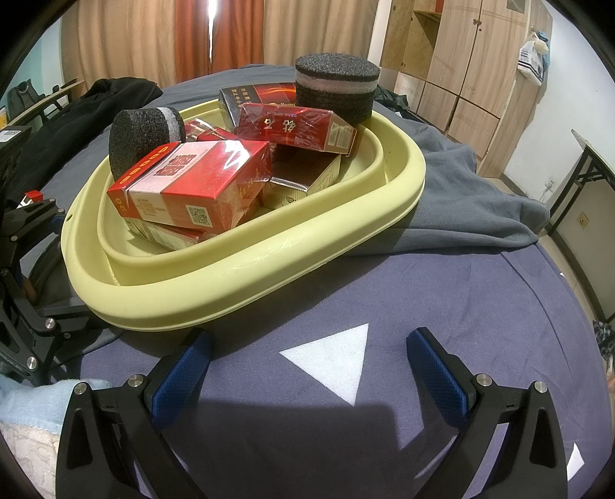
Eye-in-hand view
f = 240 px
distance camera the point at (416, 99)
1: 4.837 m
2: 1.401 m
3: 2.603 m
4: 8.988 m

2

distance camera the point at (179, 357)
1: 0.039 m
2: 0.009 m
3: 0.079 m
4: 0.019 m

3

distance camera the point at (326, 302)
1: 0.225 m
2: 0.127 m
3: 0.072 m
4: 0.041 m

2

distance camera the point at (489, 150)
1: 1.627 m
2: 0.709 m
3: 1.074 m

3

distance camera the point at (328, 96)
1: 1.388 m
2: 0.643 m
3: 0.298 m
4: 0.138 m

4

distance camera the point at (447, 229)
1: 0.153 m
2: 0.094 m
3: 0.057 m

1

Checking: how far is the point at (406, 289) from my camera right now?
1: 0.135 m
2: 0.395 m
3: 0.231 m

1

